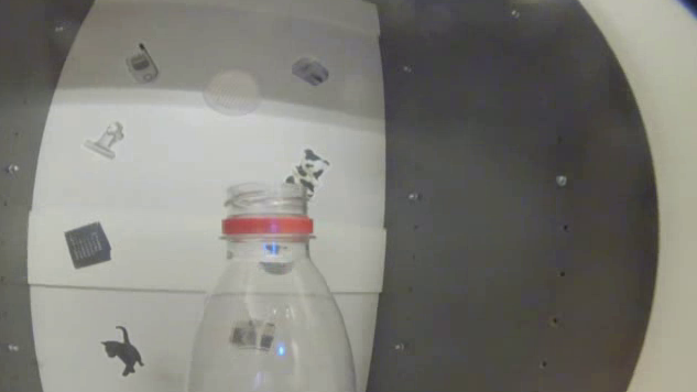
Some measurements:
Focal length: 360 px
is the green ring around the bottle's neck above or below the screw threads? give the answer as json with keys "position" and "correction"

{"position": "below", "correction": "the ring is red, not green"}

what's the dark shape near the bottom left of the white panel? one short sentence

it's a picture of a black cat with its tail up.

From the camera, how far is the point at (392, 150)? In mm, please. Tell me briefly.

The point at (392, 150) is at a depth of 407mm.

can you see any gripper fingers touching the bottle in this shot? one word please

no

